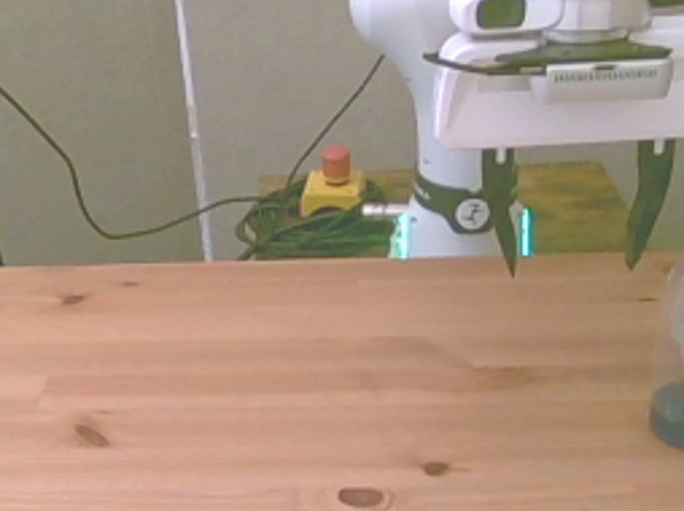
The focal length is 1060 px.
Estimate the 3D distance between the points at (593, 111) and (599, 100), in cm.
0.8
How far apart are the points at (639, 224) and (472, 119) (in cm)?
14.6
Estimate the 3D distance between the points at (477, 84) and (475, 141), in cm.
3.8
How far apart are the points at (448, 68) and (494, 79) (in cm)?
3.4
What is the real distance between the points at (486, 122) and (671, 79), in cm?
12.4
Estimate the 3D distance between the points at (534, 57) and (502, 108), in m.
0.040
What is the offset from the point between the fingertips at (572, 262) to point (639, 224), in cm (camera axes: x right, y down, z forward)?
4.1, -2.5, -2.7
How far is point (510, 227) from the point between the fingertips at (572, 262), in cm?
6.0
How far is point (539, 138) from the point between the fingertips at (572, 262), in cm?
10.6
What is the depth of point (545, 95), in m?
0.707
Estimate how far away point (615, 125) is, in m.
0.714
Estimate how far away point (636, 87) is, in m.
0.702
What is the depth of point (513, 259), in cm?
76.8
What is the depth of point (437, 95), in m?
0.707
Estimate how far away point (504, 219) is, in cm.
75.4
